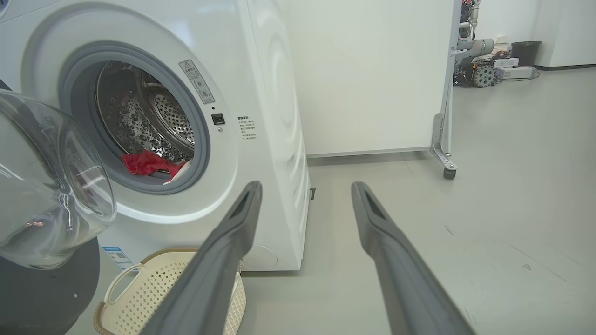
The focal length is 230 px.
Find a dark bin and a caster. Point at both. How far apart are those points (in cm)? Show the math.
Dark bin: pixel (524, 49), depth ≈ 194.5 cm
Caster: pixel (448, 172), depth ≈ 87.1 cm
Difference across the image ≈ 189.4 cm
Depth difference = 194.5 - 87.1 = 107.4 cm
Straight-line distance = √(difference across the image² + depth difference²) = √(189.4² + 107.4²) = 217.7 cm
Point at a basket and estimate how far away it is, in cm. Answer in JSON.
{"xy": [123, 313], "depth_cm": 48.9}
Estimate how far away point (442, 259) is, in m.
0.598
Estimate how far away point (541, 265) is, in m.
0.530
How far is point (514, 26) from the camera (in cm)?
198.8
